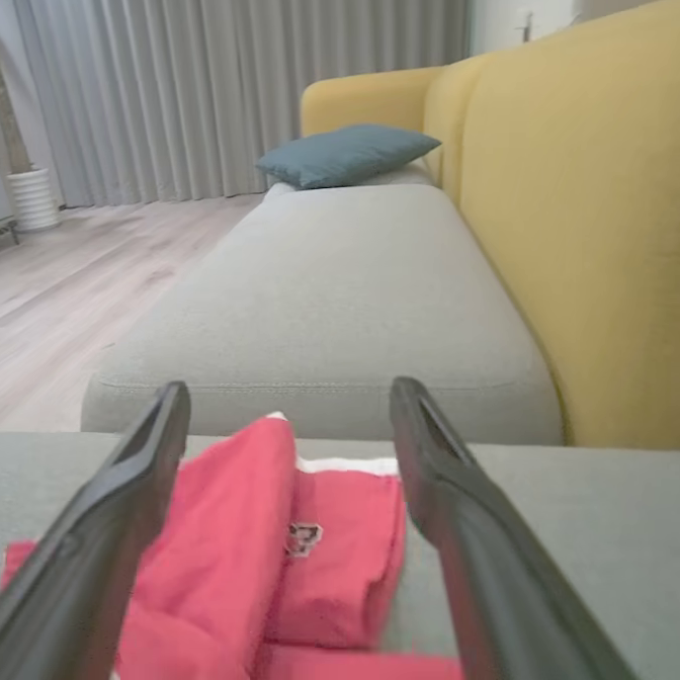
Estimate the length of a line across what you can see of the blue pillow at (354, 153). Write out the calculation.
Real size: about 51.1 cm
Endpoints: (271, 174), (429, 136)
Apparent size = sqrt((429 - 271)^2 + (174 - 136)^2) = 163 px
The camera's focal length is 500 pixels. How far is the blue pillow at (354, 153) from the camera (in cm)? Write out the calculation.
Distance from the camera = focal length * real size / apparent size = 500 * 51.1 / 163 = 156.7 cm
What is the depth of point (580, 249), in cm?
50.9
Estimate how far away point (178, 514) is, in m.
0.288
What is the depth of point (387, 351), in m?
0.552
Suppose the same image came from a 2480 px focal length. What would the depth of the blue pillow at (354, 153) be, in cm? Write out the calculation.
Distance from the camera = focal length * real size / apparent size = 2480 * 51.1 / 163 = 777.5 cm
